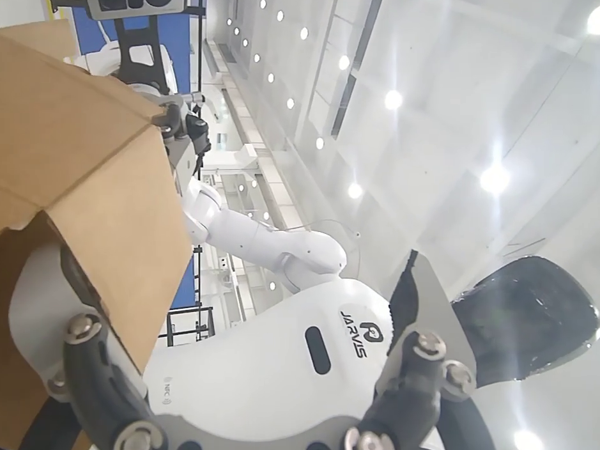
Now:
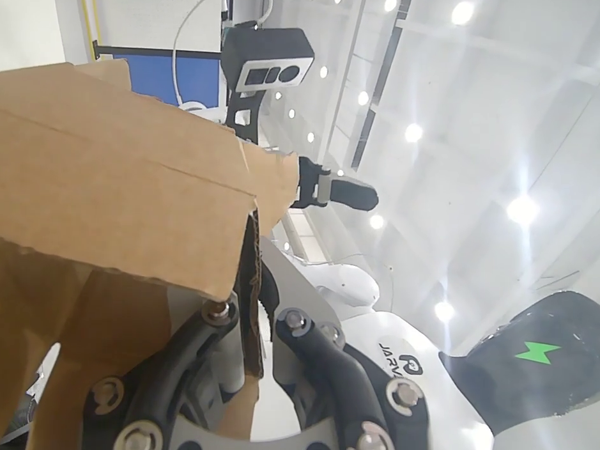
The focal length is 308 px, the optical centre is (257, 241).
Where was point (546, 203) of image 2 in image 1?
[517, 172]
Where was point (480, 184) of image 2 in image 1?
[456, 153]
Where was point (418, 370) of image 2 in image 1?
[379, 337]
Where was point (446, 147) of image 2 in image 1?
[424, 116]
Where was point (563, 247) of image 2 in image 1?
[531, 215]
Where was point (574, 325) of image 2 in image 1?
[538, 291]
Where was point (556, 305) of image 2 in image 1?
[520, 270]
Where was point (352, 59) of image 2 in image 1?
[333, 20]
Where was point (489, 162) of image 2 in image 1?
[465, 131]
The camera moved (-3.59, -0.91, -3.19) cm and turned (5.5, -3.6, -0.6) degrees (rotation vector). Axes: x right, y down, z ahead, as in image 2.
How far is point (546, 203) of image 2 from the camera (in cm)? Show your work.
Same point in image 1: (517, 172)
Lens distortion: too large to triangulate
Depth: about 362.1 cm
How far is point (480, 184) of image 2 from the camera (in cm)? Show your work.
Same point in image 1: (456, 153)
Lens distortion: too large to triangulate
Depth: about 423.5 cm
